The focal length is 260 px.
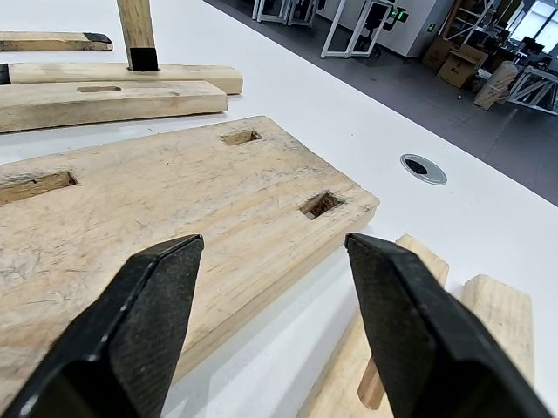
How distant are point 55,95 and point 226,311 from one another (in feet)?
0.708

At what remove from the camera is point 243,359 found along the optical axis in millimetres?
131

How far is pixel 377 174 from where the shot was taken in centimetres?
28.7

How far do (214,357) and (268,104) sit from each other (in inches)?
11.77

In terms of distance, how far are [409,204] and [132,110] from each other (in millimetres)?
273

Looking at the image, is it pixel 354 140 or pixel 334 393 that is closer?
pixel 334 393

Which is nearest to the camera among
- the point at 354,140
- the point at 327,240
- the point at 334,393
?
the point at 334,393

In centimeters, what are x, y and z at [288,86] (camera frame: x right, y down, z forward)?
(1.7, -20.4, 38.9)

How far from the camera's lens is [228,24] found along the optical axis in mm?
524

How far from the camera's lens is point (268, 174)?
19.2 cm

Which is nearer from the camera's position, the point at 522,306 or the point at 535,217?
the point at 522,306

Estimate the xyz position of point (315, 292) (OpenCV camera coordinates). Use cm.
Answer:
(2.5, 4.2, 16.8)

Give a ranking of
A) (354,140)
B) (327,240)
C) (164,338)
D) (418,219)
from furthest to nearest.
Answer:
(354,140), (418,219), (327,240), (164,338)

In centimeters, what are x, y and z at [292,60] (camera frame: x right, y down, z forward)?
(2.9, -29.6, 47.5)

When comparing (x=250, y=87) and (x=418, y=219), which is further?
(x=250, y=87)

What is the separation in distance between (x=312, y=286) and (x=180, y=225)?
0.089 meters

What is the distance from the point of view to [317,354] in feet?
0.466

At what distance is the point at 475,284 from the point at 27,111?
0.336 m

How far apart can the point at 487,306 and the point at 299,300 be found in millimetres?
121

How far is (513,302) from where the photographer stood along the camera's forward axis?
175mm

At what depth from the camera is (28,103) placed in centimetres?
18.4

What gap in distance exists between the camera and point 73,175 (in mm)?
147

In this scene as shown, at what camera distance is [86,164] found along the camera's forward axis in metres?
0.155
